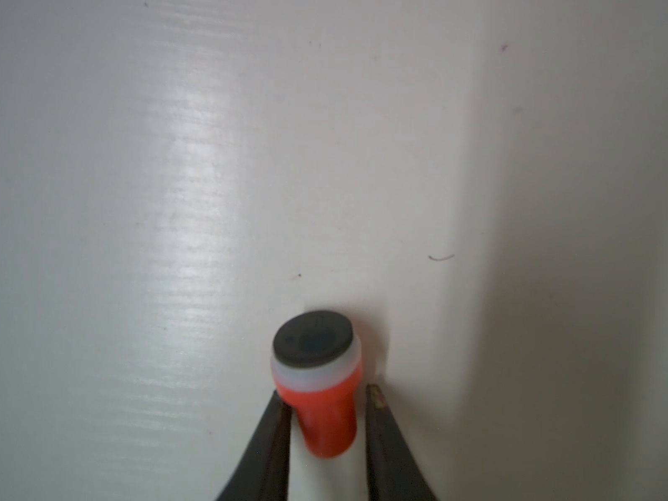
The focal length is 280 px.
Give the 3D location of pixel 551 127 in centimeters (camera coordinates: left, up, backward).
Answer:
(-6.6, 3.5, -8.7)

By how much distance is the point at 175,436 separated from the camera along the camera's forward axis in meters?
0.103

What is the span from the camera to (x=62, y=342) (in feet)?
0.319

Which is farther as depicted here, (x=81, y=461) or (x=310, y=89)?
(x=81, y=461)

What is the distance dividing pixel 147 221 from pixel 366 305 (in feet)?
0.253

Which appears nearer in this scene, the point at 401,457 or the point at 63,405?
the point at 401,457

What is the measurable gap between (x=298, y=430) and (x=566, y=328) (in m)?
0.098

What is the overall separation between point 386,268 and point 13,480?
0.160 m

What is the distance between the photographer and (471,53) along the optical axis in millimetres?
83

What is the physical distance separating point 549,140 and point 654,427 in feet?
0.337

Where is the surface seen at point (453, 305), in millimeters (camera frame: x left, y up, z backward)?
(-40, -17, -96)

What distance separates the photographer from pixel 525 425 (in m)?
0.103

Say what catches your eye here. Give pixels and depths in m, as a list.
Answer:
- stamp [321, 417]: 0.081 m

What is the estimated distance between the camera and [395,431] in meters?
0.076

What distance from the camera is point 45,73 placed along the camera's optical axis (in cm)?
8.4

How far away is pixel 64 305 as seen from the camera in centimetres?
9.5

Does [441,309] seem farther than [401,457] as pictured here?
Yes

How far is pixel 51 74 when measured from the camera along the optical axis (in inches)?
3.29
